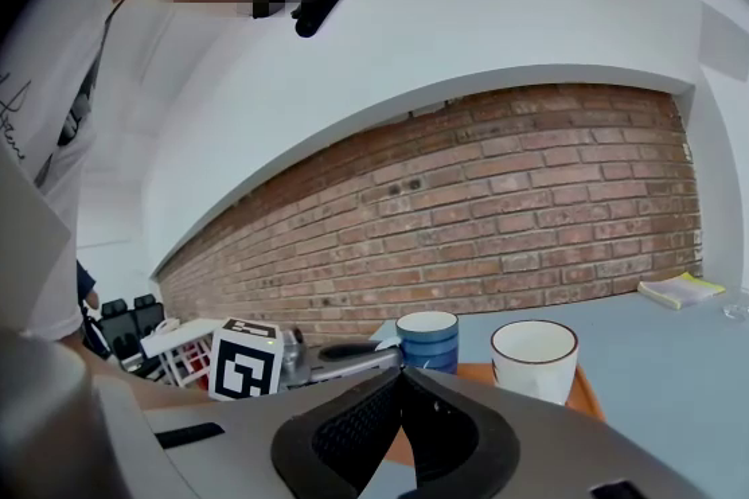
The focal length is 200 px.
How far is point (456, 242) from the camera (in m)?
0.602
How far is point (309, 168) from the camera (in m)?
0.723
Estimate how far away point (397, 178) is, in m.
0.624
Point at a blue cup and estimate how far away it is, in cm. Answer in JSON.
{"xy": [426, 335], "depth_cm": 21.7}
